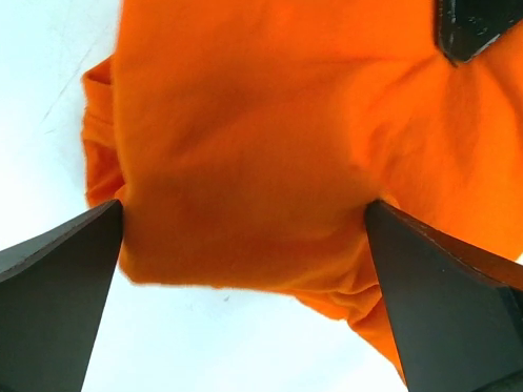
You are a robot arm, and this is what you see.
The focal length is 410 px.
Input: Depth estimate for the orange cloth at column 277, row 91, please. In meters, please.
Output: 0.140 m
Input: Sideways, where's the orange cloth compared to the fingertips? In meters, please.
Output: Right 0.012 m
